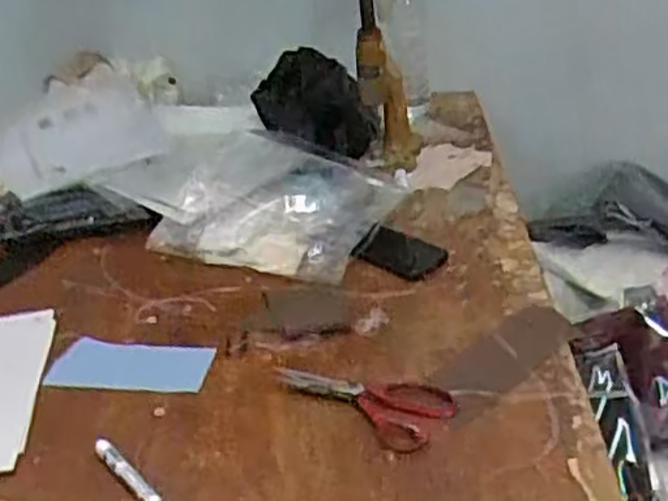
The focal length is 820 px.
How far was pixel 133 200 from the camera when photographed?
1.218 metres

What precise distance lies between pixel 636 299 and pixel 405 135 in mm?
527

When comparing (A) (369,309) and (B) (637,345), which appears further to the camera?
(B) (637,345)

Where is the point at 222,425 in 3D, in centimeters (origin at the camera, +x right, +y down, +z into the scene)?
(-11.6, 18.3, 86.3)

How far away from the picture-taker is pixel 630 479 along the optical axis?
51.29 inches

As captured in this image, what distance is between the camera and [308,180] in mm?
1187

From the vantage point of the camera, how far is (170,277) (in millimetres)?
1109

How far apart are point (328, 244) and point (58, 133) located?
50.9 cm

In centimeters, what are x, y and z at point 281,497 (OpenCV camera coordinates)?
(-4.9, 23.1, 77.8)

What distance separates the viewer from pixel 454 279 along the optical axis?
1057mm

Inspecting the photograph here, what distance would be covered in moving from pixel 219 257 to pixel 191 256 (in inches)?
1.71

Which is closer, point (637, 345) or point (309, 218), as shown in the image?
point (309, 218)

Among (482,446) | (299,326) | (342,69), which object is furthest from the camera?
(342,69)

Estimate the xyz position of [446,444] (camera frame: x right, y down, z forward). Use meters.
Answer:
(0.110, 0.188, 0.805)

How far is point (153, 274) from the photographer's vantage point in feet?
3.667

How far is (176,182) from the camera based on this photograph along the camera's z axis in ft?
3.954

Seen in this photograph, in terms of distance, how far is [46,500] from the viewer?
0.784m

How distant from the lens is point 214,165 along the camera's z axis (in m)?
1.185

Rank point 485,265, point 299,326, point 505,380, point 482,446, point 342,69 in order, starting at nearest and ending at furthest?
point 482,446
point 505,380
point 299,326
point 485,265
point 342,69

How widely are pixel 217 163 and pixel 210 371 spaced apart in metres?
0.359

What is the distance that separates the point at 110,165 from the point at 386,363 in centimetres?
58.8

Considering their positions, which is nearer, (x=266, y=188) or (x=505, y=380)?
(x=505, y=380)

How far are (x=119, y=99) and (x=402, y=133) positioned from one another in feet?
1.593
